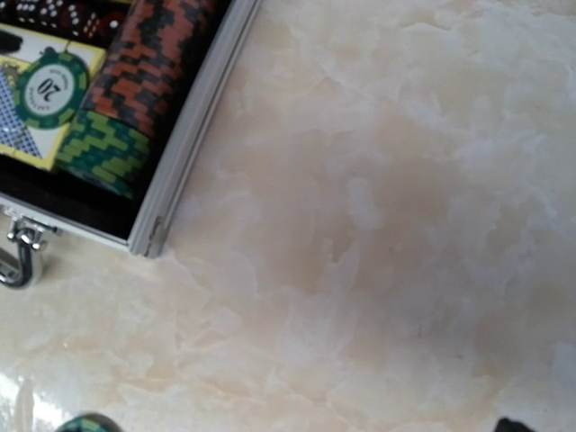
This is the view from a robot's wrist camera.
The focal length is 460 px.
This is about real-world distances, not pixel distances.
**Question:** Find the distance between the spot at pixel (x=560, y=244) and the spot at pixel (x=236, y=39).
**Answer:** 190 millimeters

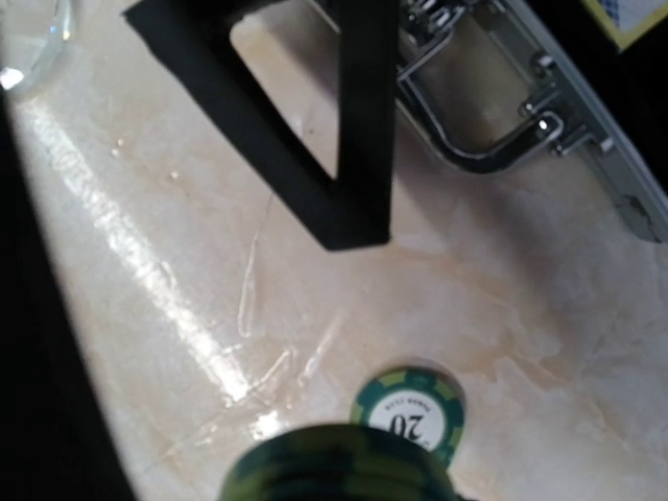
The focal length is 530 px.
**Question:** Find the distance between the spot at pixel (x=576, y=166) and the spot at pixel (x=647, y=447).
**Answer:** 113 millimeters

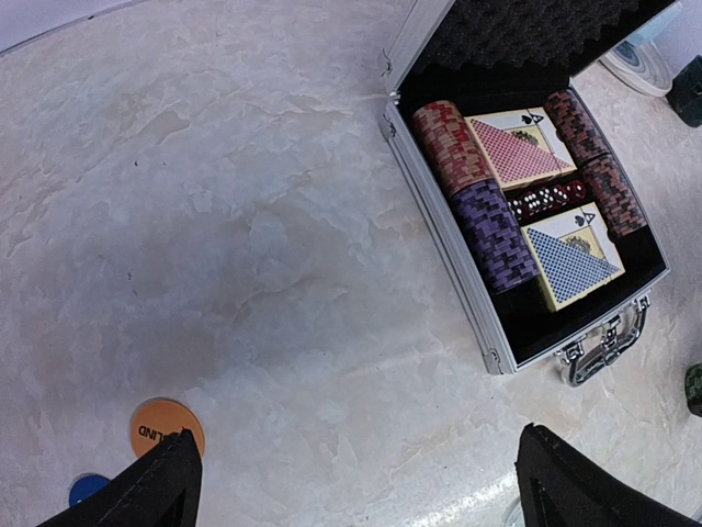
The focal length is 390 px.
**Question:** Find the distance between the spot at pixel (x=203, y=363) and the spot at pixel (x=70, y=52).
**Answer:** 338 millimeters

